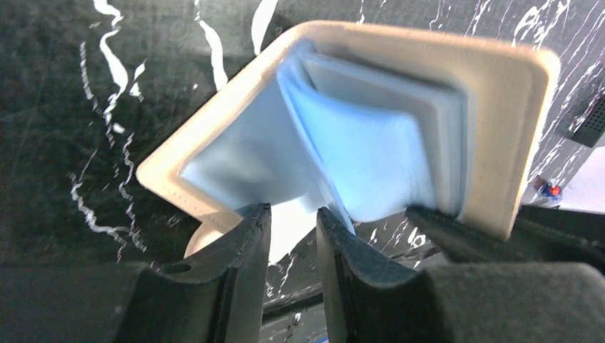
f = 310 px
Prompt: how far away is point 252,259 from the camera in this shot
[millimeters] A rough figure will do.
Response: It's roughly 103 mm from the lens.

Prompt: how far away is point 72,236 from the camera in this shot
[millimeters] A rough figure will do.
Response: It's roughly 110 mm from the lens.

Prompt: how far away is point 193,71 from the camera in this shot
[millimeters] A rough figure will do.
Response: It's roughly 103 mm from the lens.

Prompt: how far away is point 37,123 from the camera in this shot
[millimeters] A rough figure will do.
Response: It's roughly 87 mm from the lens.

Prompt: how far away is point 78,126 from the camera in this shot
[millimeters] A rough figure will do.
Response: It's roughly 93 mm from the lens.

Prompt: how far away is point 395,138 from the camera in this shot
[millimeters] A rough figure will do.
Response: It's roughly 110 mm from the lens.

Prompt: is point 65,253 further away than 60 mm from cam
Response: Yes.

